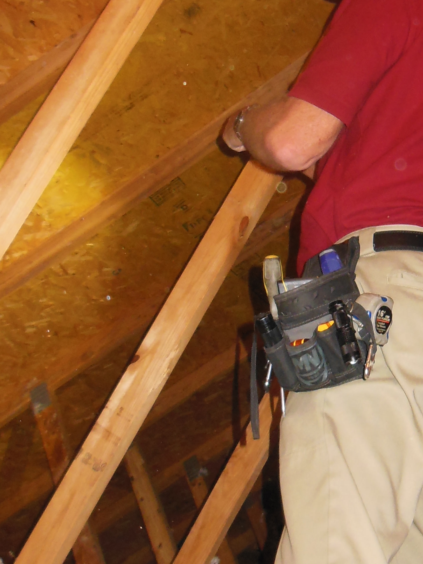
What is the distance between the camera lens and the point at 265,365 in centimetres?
254

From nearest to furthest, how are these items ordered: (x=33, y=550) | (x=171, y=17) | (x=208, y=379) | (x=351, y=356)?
(x=351, y=356) < (x=33, y=550) < (x=171, y=17) < (x=208, y=379)

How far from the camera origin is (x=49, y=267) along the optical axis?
3139 millimetres

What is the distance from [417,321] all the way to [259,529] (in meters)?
4.30

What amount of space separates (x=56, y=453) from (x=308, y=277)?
238 centimetres

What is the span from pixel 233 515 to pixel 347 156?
1525 mm

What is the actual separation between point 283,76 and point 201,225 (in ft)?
2.13

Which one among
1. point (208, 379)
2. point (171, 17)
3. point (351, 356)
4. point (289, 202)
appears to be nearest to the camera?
point (351, 356)

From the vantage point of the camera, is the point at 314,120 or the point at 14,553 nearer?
the point at 314,120

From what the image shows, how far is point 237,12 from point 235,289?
139 cm

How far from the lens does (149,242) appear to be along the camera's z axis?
330cm

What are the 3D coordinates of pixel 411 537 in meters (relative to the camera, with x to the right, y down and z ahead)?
(0.36, 0.46, 1.58)

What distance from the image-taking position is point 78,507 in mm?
2147

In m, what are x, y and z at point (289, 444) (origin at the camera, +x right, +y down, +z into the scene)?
(0.12, 0.26, 1.42)

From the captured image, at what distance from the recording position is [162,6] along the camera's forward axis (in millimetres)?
2632

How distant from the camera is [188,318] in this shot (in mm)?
2386

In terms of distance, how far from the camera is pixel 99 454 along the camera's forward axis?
220cm

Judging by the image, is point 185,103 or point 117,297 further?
point 117,297

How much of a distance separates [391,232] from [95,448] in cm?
102

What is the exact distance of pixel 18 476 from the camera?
4153 millimetres

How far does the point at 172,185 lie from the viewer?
3144 mm

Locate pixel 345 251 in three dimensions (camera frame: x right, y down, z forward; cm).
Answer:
(23, -5, 151)
